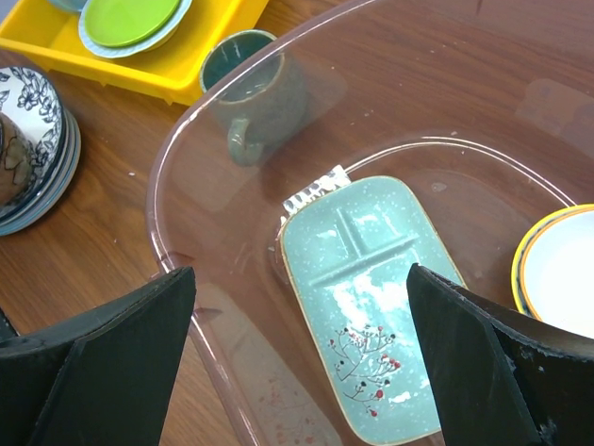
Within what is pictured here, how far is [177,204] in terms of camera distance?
0.862 feet

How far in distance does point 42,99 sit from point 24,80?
0.043m

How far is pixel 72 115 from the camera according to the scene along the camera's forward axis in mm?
536

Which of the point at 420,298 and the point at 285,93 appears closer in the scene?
the point at 420,298

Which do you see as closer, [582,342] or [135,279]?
[582,342]

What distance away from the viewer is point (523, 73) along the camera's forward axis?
285mm

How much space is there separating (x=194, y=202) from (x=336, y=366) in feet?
0.587

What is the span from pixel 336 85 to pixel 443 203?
154 millimetres

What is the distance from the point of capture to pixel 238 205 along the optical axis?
1.121 ft

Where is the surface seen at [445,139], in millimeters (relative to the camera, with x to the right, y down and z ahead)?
(152, -86, 377)

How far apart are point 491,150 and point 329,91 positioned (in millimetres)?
174

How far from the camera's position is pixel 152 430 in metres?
0.107

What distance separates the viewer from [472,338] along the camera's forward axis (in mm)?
91

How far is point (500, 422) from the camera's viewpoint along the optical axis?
78 mm

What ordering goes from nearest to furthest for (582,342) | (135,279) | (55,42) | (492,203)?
(582,342)
(492,203)
(135,279)
(55,42)

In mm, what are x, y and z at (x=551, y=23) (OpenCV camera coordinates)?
(172, -135, 247)

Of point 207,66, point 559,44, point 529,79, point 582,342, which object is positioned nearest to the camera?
point 582,342

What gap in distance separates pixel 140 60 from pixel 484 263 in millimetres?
511

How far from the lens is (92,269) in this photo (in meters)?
0.439

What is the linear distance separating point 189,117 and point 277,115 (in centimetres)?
7.7

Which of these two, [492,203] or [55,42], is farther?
[55,42]

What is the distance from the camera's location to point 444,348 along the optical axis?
10.9cm

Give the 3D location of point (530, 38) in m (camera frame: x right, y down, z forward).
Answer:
(0.167, -0.132, 0.261)
